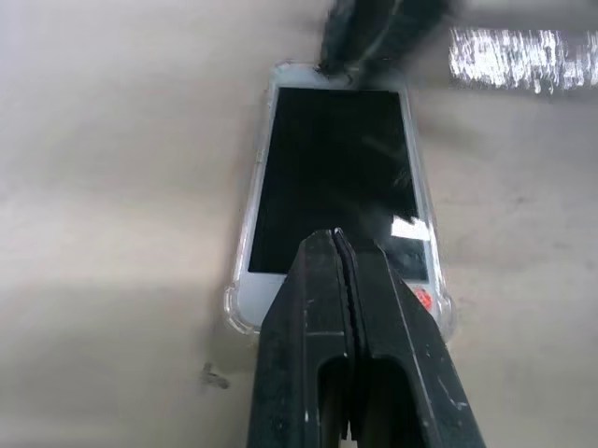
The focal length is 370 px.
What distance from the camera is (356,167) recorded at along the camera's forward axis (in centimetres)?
12.6

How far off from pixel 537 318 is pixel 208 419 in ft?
0.299

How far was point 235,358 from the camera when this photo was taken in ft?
0.319

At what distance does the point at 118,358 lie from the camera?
98mm

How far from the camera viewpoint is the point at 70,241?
0.121 m

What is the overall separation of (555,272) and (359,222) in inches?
2.37

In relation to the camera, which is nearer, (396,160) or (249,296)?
(249,296)

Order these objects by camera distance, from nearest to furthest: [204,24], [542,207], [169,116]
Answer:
[542,207] → [169,116] → [204,24]

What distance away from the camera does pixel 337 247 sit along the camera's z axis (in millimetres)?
82

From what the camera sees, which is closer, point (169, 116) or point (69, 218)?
point (69, 218)

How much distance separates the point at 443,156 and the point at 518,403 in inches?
3.33

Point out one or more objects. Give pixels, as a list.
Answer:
- white smartphone (335, 177)
- clear plastic phone case (246, 313)

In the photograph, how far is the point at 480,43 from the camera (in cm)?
17.6

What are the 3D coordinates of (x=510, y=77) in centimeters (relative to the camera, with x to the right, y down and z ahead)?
(9.3, -6.6, 16.2)

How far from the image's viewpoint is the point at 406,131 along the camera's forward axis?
13.6 centimetres

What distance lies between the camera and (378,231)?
11.2cm

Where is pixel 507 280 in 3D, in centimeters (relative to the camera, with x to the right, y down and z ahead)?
(6.1, 1.7, 10.8)

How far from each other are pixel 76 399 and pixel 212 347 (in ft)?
0.118
